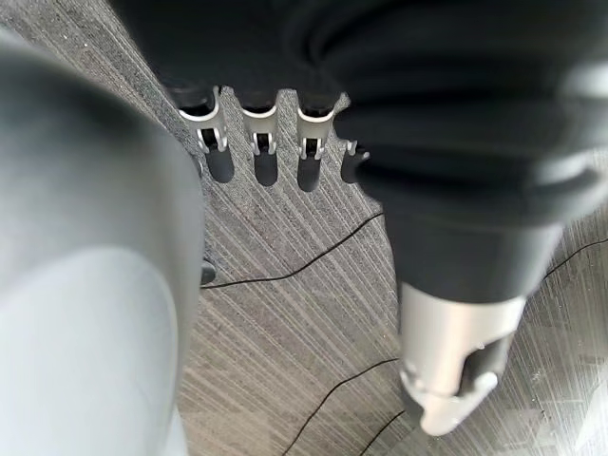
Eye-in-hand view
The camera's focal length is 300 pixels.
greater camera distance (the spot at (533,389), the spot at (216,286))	spot at (533,389)
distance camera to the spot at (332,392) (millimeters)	934
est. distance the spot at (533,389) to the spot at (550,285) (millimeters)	557
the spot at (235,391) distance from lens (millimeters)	802
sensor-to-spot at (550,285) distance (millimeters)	1154
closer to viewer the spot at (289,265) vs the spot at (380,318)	spot at (289,265)
